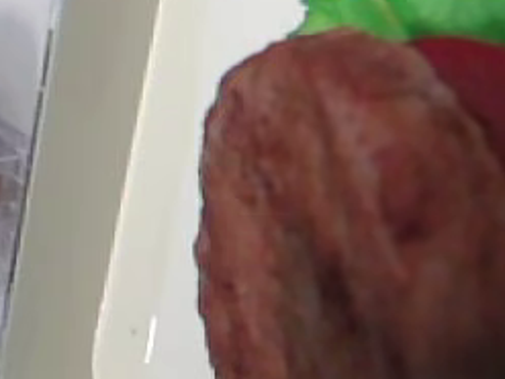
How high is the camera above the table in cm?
17.1 cm
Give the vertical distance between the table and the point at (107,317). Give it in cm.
0.0 cm
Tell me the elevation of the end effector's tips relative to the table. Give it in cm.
8.2 cm
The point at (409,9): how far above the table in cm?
2.5 cm
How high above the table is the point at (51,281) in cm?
1.8 cm
